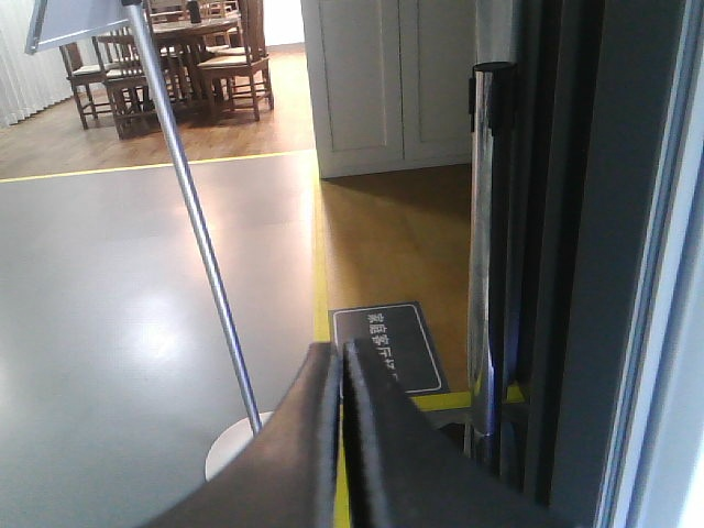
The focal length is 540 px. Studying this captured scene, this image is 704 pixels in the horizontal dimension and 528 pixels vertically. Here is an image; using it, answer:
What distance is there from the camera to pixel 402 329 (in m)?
1.651

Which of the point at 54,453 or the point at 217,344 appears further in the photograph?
the point at 217,344

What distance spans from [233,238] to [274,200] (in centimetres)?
41.2

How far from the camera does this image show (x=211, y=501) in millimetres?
63

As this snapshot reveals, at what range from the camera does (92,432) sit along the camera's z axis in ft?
4.592

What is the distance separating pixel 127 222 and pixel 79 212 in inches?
15.30

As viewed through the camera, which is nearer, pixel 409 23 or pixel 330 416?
pixel 330 416

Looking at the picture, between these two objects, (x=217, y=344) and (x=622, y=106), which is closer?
(x=622, y=106)

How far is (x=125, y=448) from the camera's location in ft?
4.393

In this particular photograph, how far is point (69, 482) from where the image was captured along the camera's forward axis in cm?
125.7

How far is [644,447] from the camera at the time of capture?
33.6 cm

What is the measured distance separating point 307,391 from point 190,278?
6.789 feet

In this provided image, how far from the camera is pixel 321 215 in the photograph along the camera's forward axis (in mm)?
2483

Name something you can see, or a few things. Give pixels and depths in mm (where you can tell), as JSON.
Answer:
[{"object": "chrome post", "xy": [491, 252], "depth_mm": 931}, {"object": "black floor sign", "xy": [385, 348]}, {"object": "tilted stanchion pole", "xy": [197, 219], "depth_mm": 946}]

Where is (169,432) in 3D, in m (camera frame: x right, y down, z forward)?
(-0.422, 0.487, 1.366)

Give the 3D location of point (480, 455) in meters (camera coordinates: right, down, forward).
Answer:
(0.287, 0.444, 1.112)

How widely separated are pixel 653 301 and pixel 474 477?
26.6cm

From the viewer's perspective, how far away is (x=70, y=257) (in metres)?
2.377
